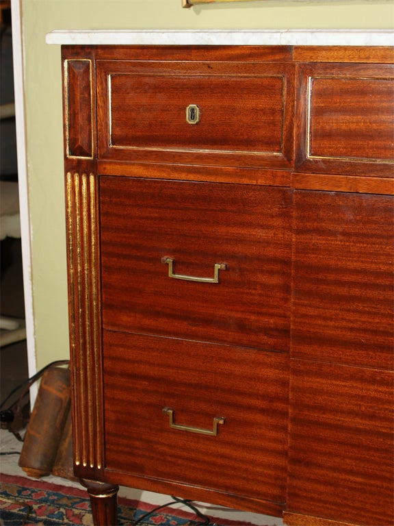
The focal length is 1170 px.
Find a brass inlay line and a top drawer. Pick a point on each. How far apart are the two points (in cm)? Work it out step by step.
Brass inlay line: at (80, 317), depth ≈ 216.5 cm
Top drawer: at (195, 112), depth ≈ 200.4 cm
Offset in the image plane ≈ 41.7 cm
Depth offset = 216.5 − 200.4 = 16.1 cm
Distance = √(offset in the image plane² + depth offset²) = √(41.7² + 16.1²) = 44.7 cm
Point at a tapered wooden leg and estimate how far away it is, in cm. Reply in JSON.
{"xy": [102, 502], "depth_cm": 227.0}
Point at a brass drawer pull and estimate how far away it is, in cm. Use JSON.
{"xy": [194, 277], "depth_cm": 206.0}
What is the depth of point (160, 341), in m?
2.113
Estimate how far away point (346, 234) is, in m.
1.953
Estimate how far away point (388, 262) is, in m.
1.935
